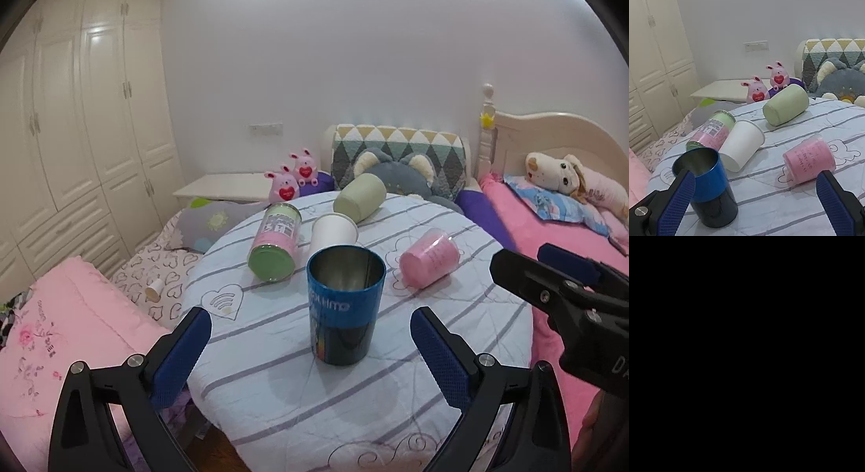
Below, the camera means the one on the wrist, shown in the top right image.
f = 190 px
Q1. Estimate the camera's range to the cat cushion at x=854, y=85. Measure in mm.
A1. 821 mm.

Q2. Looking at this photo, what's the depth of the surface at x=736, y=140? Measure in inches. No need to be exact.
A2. 14 in.

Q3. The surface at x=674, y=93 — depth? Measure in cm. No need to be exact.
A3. 202 cm.

